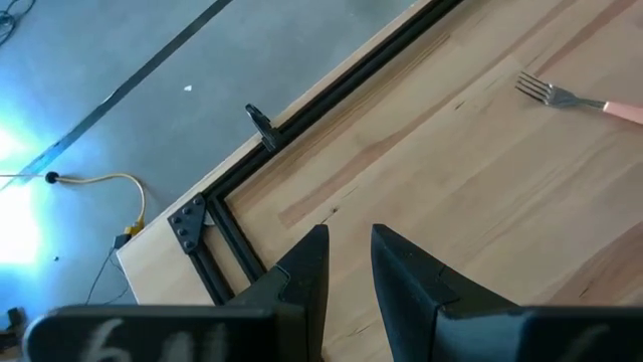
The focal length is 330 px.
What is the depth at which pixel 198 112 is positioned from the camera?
62.46 inches

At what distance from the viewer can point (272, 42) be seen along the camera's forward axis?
155.5cm

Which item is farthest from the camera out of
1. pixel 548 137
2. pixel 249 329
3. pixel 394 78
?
pixel 394 78

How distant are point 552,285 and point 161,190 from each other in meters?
1.584

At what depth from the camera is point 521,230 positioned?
13.88 inches

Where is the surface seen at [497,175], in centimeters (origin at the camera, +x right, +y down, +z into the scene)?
(20.0, -1.0, 37.1)

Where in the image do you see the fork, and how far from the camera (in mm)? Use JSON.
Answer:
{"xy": [563, 97], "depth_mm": 368}

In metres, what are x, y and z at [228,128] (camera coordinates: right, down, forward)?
(-0.445, -0.261, 1.518)

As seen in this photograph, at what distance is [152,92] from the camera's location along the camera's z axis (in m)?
1.700

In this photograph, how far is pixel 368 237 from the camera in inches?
15.60

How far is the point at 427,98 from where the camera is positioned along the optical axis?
411 mm

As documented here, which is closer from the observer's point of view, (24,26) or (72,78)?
(72,78)

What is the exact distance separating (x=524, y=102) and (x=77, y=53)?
2.394m

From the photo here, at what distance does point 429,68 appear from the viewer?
41.9cm

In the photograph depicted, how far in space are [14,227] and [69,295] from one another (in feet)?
1.928

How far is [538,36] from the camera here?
1.280ft

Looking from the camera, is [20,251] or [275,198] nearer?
[275,198]

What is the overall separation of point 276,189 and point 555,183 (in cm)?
33.0
